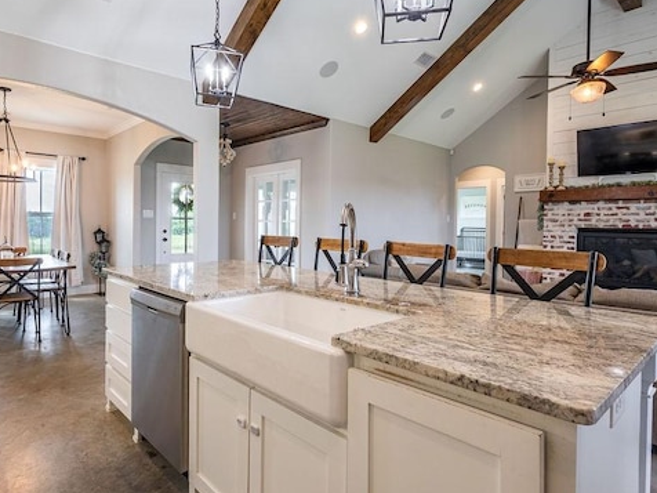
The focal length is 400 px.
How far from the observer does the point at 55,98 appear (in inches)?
181

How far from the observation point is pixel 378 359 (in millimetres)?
1054

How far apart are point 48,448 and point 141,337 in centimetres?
91

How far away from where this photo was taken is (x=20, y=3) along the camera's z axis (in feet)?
8.63

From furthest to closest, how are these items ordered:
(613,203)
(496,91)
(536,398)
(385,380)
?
(496,91), (613,203), (385,380), (536,398)

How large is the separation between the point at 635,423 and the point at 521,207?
6.21m

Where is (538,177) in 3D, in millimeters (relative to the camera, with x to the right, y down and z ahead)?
(3312, -1117, 6709)

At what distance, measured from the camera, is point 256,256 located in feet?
21.4

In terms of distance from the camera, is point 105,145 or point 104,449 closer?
point 104,449

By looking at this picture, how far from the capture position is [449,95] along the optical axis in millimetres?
6058

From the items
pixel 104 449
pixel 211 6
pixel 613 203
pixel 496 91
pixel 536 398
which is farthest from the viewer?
pixel 496 91

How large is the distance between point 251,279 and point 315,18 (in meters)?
2.91

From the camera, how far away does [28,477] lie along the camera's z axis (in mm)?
1945

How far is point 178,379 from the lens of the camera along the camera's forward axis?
180 centimetres

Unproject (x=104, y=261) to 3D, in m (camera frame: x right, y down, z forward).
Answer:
(-3.83, 0.26, 6.47)

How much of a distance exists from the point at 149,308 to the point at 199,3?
8.70ft

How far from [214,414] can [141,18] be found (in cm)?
319

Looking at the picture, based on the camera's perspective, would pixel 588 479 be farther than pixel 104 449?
No

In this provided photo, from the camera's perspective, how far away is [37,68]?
2.90 meters

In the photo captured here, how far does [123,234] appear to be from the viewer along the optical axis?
6158 millimetres

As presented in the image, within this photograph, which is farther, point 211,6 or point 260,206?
point 260,206

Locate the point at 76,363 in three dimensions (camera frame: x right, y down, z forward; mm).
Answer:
(-2263, 1050, 3416)

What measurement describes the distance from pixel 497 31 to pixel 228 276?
4.98 metres
